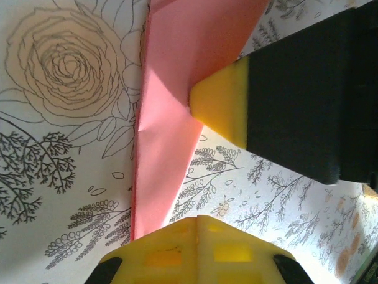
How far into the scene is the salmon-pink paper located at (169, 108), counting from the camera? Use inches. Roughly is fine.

Around 4 in.

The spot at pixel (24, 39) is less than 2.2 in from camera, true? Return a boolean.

False

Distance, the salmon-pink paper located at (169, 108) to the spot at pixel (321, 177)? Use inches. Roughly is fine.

Around 3 in.

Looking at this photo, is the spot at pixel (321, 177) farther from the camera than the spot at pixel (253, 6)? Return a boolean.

False

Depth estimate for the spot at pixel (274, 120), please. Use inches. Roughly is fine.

Around 3 in.

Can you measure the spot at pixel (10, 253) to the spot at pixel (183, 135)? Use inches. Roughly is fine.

Around 3 in.

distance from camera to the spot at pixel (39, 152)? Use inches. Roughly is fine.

Around 3 in.

